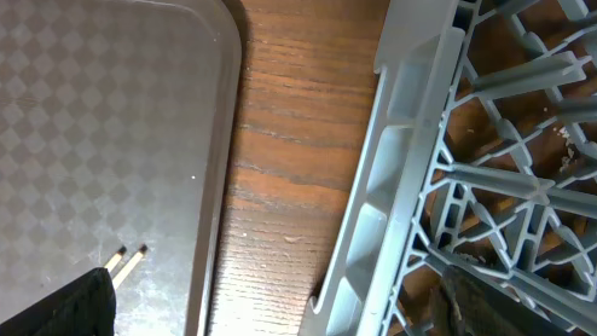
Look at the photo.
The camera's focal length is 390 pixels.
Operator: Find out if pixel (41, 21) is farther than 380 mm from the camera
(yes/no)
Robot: No
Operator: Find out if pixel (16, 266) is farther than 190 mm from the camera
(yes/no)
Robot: Yes
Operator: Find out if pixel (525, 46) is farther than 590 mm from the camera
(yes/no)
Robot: No
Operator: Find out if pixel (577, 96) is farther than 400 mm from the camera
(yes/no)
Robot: No
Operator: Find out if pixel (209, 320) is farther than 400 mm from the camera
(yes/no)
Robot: No
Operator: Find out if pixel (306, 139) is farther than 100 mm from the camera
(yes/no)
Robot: Yes
